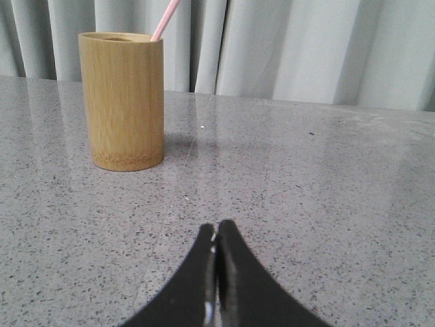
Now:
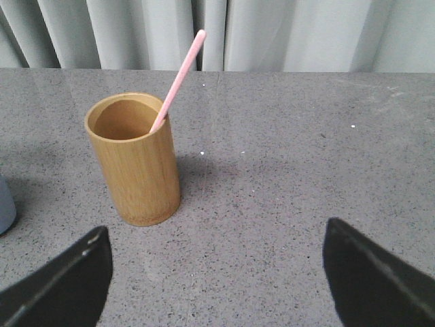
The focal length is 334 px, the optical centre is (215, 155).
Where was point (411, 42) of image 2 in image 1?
[388, 83]
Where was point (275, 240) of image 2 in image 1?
[264, 190]
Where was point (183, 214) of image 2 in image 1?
[164, 167]
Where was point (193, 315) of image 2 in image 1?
[166, 235]
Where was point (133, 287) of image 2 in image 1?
[98, 211]
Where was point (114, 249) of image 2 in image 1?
[82, 184]
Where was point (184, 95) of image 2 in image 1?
[175, 102]
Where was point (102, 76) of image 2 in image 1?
hidden
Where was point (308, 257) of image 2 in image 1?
[300, 203]
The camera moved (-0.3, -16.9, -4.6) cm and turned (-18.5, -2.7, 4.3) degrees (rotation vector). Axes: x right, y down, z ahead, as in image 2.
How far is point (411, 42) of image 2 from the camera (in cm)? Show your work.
In image 1: (388, 83)
Lens distortion: small
Corrected for the turn = (388, 83) rotated by (18.5, 2.7, -4.3) degrees = (425, -64)
Parallax in y = -64 − 42 = -106 px
Pixels from centre = -64 − 155 = -219 px
Depth = (focal length × move down − pixels from centre × move ahead) / parallax = (334 × (-16.9) − (-219) × (-4.6)) / (-106) = (-5644.6 − 1007.4) / (-106) = -6652 / (-106) = 62.8 cm
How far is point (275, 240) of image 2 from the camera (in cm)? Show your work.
In image 1: (264, 190)
Lens distortion: small
Corrected for the turn = (264, 190) rotated by (18.5, 2.7, -4.3) degrees = (280, 76)
Parallax in y = 76 − 240 = -164 px
Pixels from centre = 76 − 155 = -79 px
Depth = (focal length × move down − pixels from centre × move ahead) / parallax = (334 × (-16.9) − (-79) × (-4.6)) / (-164) = (-5644.6 − 363.4) / (-164) = -6008 / (-164) = 36.6 cm
